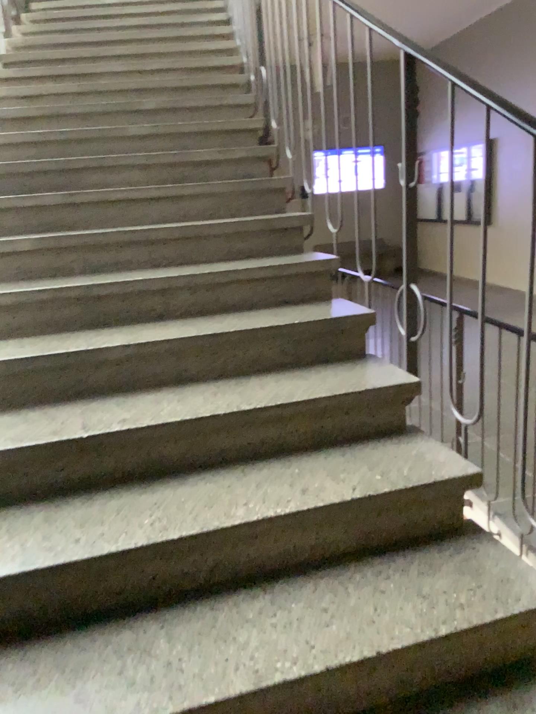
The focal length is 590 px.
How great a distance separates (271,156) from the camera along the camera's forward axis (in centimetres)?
295

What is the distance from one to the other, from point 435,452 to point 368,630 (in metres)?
0.59

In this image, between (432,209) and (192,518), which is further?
(432,209)

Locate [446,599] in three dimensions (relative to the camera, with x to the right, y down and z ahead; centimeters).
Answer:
(39, 54, 127)

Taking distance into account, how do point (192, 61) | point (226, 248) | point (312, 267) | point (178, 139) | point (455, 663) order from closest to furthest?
point (455, 663) → point (312, 267) → point (226, 248) → point (178, 139) → point (192, 61)

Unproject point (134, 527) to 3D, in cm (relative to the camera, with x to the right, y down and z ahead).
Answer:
(-30, 41, 135)

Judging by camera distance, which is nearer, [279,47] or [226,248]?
[226,248]

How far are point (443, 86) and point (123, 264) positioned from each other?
1350mm

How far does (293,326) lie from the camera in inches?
76.1

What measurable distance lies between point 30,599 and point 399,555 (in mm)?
860

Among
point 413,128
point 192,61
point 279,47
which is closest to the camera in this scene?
point 413,128

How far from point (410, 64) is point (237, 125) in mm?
1765

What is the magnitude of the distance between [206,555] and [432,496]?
1.91 ft

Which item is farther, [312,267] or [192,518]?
[312,267]

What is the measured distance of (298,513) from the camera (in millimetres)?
1384

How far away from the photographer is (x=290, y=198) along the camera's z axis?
108 inches

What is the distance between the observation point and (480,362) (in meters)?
1.55

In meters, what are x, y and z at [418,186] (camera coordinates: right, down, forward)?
(0.40, -0.43, 1.56)

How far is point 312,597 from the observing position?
1.31 m

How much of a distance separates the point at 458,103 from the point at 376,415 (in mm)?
863

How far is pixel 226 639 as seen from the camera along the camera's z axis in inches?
47.1

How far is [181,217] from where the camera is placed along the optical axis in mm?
2504

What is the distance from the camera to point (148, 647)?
119 centimetres
